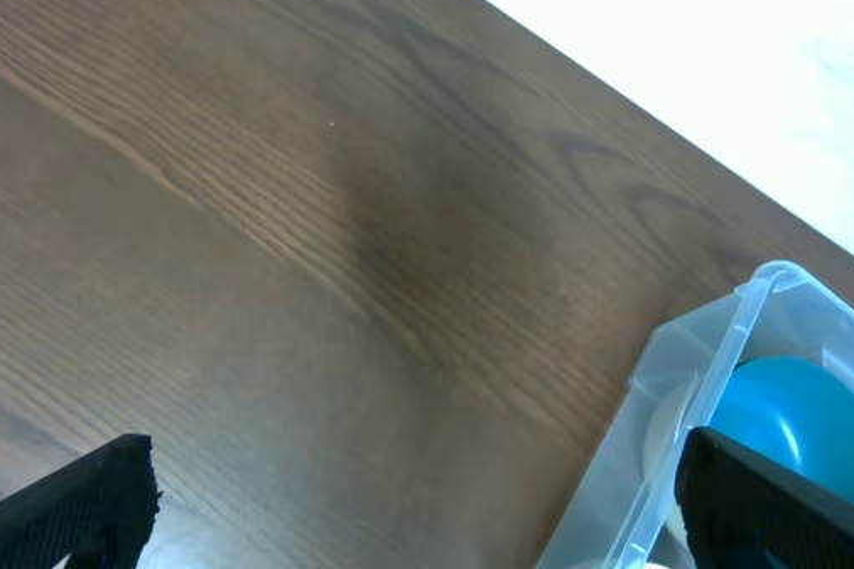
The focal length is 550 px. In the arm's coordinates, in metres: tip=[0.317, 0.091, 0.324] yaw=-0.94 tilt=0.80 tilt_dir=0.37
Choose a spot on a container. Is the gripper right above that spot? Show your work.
Container: pixel (782, 316)
Spot straight below the gripper: (289, 444)
Gap right in the image ≈ 0.350 m
Gap up in the image ≈ 0.092 m
Image right, in the arm's axes = (cos(yaw), sin(yaw)) = (cos(-0.94), sin(-0.94)) = (0.590, -0.808)
Image up, in the arm's axes = (-sin(yaw), cos(yaw)) = (0.808, 0.590)
Move = gap right × image right + gap up × image up = 0.350 × (0.590, -0.808) + 0.092 × (0.808, 0.590) = (0.281, -0.229) m
Goal = tip + move = (0.317, 0.091) + (0.281, -0.229) = (0.598, -0.138) m
Distance to move = √(0.281² + (-0.229)²) = 0.362 m
Lined up (within 0.02 m)? 0.362 ≥ 0.02, so no
